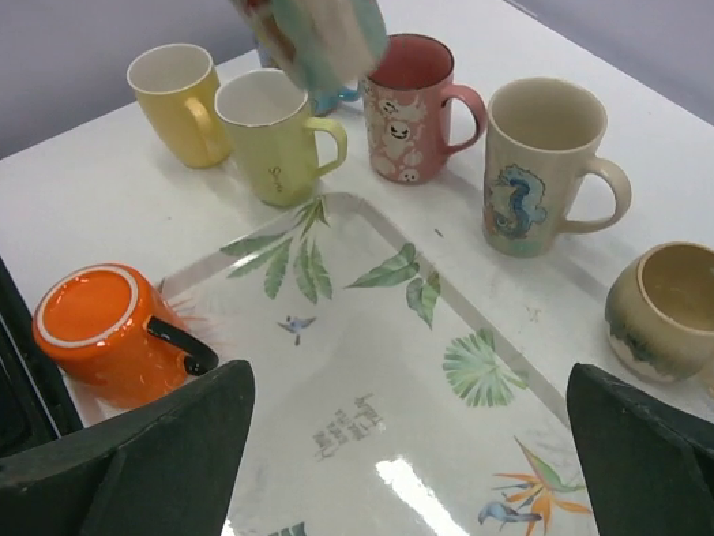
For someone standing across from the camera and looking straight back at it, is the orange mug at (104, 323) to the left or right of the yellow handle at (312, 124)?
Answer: Right.
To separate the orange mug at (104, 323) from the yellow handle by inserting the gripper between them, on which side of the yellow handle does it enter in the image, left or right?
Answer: Left.
